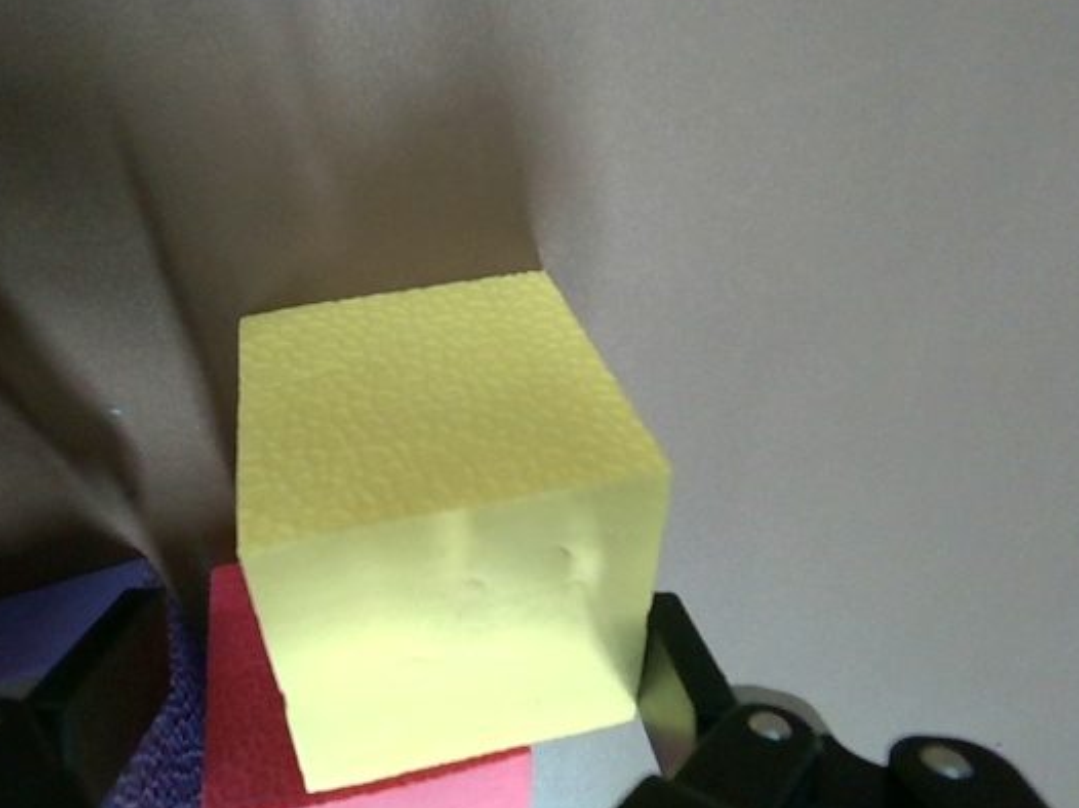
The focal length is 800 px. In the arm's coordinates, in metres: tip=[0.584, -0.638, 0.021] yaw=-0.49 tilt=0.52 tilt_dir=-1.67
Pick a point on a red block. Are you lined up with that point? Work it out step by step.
Red block: pixel (251, 768)
Where the gripper would land: (401, 637)
Error right in the image ≈ -0.032 m
Error up in the image ≈ -0.002 m
Image right, in the arm's axes = (cos(yaw), sin(yaw)) = (cos(-0.49), sin(-0.49)) = (0.882, -0.471)
Image up, in the arm's axes = (-sin(yaw), cos(yaw)) = (0.471, 0.882)
Move = error right × image right + error up × image up = -0.032 × (0.882, -0.471) + (-0.002) × (0.471, 0.882) = (-0.029, 0.013) m
Goal = tip + move = (0.584, -0.638) + (-0.029, 0.013) = (0.555, -0.625) m
Distance to move = √((-0.029)² + 0.013²) = 0.032 m
Lined up (within 0.02 m)? 0.032 ≥ 0.02, so no
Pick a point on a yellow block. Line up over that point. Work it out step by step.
Yellow block: pixel (452, 476)
Where the gripper would land: (401, 637)
Error right in the image ≈ 0.007 m
Error up in the image ≈ 0.064 m
Image right, in the arm's axes = (cos(yaw), sin(yaw)) = (cos(-0.49), sin(-0.49)) = (0.882, -0.471)
Image up, in the arm's axes = (-sin(yaw), cos(yaw)) = (0.471, 0.882)
Move = error right × image right + error up × image up = 0.007 × (0.882, -0.471) + 0.064 × (0.471, 0.882) = (0.036, 0.053) m
Goal = tip + move = (0.584, -0.638) + (0.036, 0.053) = (0.620, -0.585) m
Distance to move = √(0.036² + 0.053²) = 0.064 m
Lined up before the move (within 0.02 m)? 0.064 ≥ 0.02, so no
